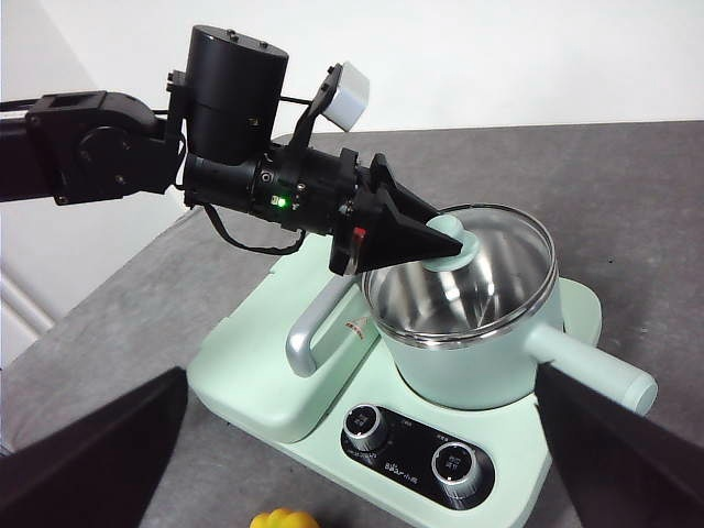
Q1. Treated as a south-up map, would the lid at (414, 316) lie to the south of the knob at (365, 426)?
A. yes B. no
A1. A.

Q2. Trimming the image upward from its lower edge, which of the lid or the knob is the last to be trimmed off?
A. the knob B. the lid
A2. B.

